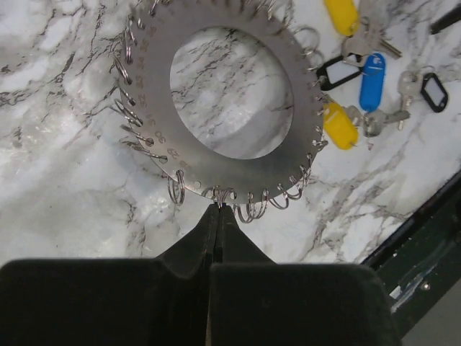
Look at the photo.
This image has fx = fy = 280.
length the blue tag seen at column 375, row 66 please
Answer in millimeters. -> 49mm
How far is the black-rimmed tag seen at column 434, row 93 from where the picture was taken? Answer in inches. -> 10.7in
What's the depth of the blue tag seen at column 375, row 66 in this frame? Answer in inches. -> 9.5in
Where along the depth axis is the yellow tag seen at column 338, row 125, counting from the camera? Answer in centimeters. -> 24.1cm
